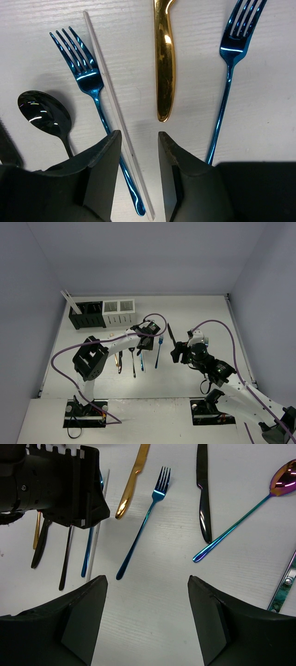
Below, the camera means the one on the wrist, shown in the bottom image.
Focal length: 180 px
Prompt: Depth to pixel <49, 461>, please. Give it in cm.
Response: About 19.4 cm

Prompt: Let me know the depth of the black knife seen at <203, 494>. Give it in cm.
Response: About 29.9 cm

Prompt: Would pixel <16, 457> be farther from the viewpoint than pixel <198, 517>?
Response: Nope

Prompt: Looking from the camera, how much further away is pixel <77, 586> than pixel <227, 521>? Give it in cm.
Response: About 6.1 cm

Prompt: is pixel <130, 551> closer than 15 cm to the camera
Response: Nope

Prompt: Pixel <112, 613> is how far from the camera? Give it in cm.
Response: About 31.6 cm

